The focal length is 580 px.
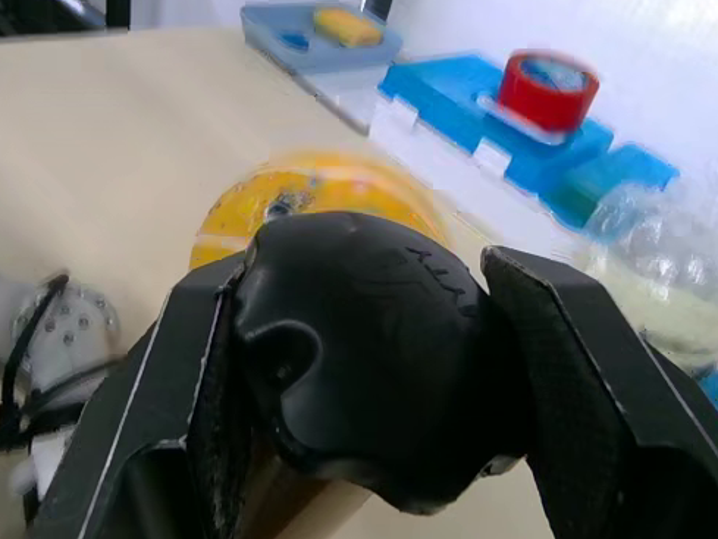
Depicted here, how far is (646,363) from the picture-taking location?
0.213 feet

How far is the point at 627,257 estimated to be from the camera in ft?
1.538

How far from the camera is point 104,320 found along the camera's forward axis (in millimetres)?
319

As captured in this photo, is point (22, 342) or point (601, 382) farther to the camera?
point (22, 342)

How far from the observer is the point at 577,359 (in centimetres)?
6.6

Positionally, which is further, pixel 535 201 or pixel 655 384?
pixel 535 201

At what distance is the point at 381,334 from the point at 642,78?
0.819m

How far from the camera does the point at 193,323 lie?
6.8 centimetres

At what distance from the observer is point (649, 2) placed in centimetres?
72.5

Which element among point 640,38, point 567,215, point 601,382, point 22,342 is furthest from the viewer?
point 640,38

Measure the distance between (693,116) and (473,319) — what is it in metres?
0.791

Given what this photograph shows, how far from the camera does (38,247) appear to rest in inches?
16.86

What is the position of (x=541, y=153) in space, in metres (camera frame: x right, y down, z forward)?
(0.177, -0.114, 0.569)

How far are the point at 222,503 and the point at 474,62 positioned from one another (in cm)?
70.4

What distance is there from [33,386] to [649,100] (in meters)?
0.774

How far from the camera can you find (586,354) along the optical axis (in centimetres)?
6.5

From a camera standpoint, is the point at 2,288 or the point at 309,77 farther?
the point at 309,77

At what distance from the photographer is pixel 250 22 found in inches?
31.03

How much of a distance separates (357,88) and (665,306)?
0.478 meters

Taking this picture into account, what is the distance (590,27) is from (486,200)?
382mm

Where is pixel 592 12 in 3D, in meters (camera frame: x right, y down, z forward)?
(0.315, -0.347, 0.775)

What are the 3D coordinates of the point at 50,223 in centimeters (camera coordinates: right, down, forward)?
(-25.1, -3.7, 45.0)

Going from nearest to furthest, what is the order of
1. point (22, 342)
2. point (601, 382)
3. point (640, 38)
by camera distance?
point (601, 382) → point (22, 342) → point (640, 38)
